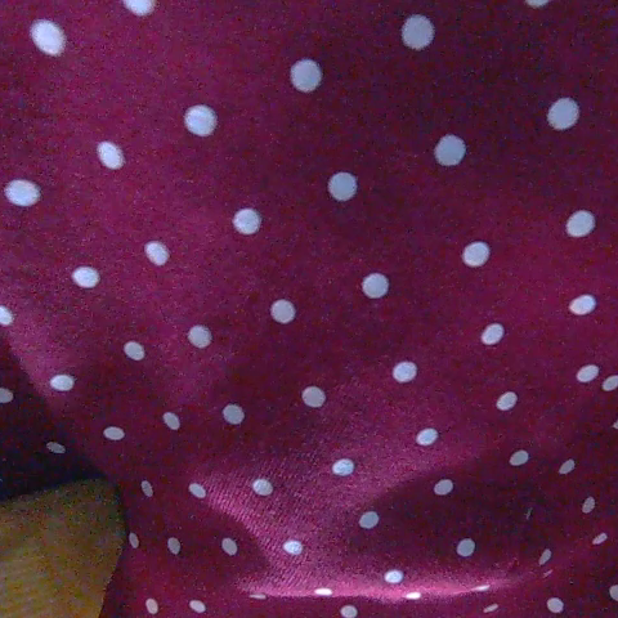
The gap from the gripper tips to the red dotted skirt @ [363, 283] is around 0.04 m.
